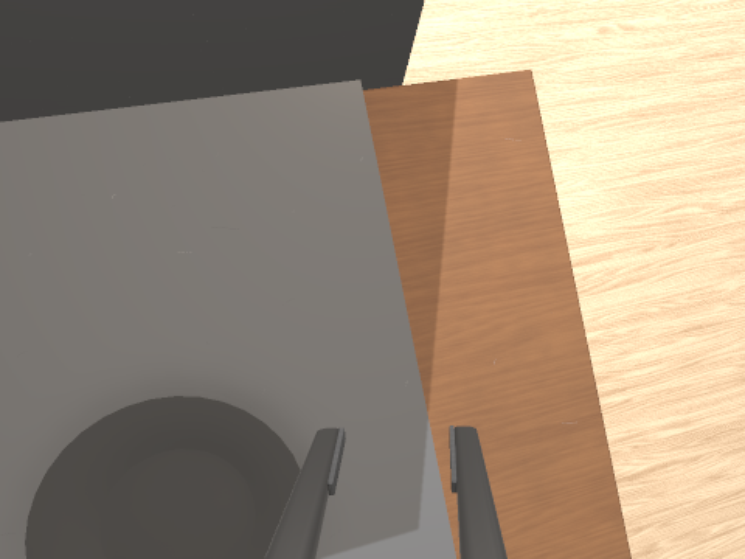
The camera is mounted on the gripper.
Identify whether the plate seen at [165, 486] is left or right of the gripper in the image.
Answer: Left
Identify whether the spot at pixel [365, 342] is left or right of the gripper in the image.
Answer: Left
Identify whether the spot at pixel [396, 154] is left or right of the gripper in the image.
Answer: Left
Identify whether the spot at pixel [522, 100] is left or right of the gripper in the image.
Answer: Right
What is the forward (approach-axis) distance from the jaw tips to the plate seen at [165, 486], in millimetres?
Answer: About 145 millimetres
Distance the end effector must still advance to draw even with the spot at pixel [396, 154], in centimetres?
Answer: About 28.9 centimetres
